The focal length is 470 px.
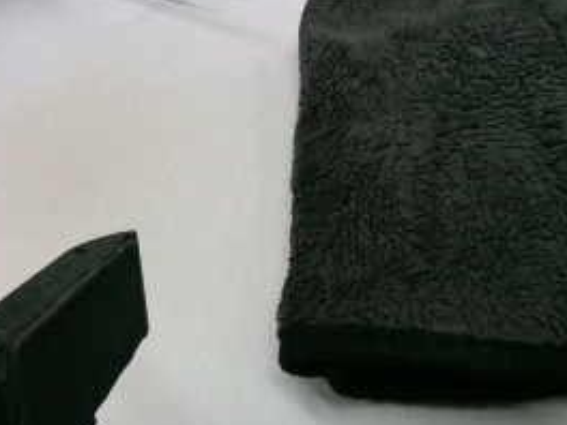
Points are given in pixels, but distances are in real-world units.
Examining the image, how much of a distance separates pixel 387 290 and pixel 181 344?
0.243ft

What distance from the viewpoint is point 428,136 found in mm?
169

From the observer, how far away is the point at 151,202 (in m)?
0.21

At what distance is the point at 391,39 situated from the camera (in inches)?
8.36

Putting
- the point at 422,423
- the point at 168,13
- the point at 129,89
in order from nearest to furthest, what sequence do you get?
1. the point at 422,423
2. the point at 129,89
3. the point at 168,13

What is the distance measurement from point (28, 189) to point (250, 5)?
0.18 m

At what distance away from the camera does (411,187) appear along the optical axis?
0.16 meters

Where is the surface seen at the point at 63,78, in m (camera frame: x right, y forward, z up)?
(-0.138, 0.306, 0.085)

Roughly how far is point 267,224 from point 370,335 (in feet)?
0.24

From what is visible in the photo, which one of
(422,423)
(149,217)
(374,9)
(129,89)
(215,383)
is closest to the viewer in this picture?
(422,423)

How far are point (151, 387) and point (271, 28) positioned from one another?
0.698 ft

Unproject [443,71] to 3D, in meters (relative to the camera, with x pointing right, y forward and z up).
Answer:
(0.067, 0.189, 0.058)

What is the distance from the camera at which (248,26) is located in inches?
11.47

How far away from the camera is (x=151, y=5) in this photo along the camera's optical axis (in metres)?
0.34

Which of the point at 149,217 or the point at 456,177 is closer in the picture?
the point at 456,177

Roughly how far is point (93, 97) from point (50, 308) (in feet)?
0.79

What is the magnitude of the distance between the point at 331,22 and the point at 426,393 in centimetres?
18.7

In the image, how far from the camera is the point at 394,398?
5.20 inches

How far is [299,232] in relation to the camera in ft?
0.51

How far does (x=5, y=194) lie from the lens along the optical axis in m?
0.24

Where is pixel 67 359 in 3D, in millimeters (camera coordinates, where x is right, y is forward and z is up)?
(-32, 71, -22)

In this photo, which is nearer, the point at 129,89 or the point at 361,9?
the point at 361,9

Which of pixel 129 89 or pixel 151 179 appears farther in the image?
pixel 129 89
